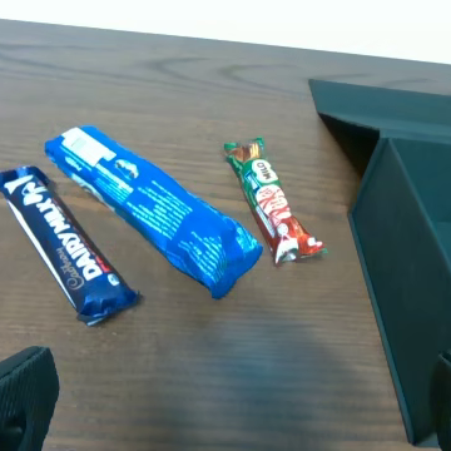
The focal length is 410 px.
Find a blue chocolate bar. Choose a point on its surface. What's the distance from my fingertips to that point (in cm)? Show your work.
Where the fingertips would meet: pixel (235, 369), depth: about 9.5 cm
Blue chocolate bar: pixel (209, 248), depth: about 25.5 cm
Forward = object depth - fingertip depth = 25.5 - 9.5 = 16.0 cm
Right of the fingertips: about -1.8 cm
Down from the fingertips: about -1.9 cm
Distance = sqrt(forward^2 + right^2 + down^2) = sqrt(16.0^2 + (-1.8)^2 + (-1.9)^2) = 16.2 cm
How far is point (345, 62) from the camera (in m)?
0.56
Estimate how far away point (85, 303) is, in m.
0.23
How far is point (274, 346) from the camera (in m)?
0.25
